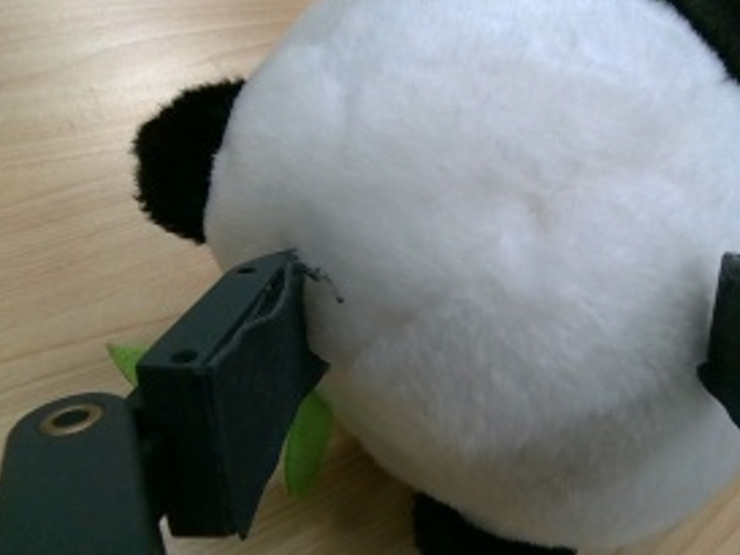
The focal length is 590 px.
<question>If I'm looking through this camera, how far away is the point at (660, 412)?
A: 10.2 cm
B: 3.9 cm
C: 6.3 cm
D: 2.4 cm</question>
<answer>A</answer>
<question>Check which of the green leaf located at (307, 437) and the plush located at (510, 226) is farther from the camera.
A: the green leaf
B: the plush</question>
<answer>A</answer>
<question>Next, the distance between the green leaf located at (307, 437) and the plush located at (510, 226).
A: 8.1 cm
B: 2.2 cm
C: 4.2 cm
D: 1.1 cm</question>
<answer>A</answer>
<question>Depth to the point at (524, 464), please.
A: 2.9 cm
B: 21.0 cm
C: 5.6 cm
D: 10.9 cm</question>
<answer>D</answer>
